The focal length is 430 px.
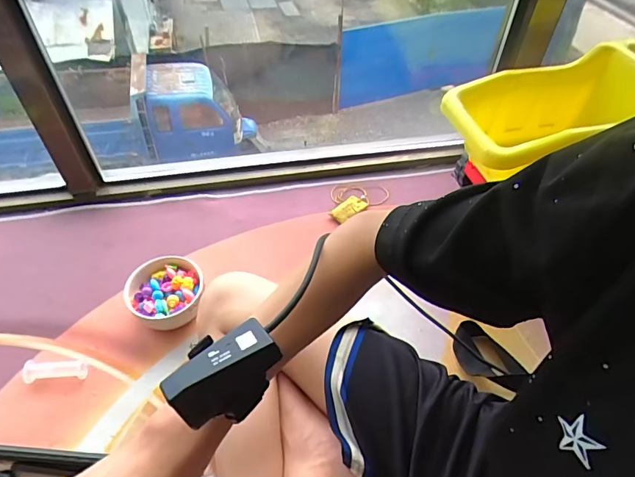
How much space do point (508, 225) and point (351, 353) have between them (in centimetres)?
25.6

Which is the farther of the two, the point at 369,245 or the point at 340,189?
the point at 340,189

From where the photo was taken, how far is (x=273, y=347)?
272 millimetres

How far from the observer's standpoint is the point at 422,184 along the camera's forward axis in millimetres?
825

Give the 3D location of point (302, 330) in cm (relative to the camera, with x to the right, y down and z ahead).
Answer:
(-1.1, 7.0, 32.9)

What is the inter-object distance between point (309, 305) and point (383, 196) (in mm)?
495

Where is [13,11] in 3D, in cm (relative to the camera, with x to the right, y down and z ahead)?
(-38.2, -28.5, 53.9)

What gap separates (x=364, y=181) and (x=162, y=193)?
37.5 cm

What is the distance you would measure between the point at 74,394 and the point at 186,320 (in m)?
0.160

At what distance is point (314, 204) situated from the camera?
779mm

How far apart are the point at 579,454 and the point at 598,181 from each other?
0.165m

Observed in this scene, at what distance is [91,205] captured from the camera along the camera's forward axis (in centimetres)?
74.5

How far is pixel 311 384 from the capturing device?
503 mm

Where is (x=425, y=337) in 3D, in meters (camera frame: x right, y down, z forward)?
(0.154, 0.142, 0.618)

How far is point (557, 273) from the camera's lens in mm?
242

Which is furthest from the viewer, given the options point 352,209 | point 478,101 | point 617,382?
point 352,209

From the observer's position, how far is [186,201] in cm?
77.4

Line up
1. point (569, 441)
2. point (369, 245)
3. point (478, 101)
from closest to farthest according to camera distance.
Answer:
point (569, 441) < point (369, 245) < point (478, 101)

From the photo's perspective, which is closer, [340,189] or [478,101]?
[478,101]

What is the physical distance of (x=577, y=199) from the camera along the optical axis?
0.229 meters

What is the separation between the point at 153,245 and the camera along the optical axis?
70.6cm

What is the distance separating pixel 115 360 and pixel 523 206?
1.751ft

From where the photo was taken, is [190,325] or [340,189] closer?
[190,325]
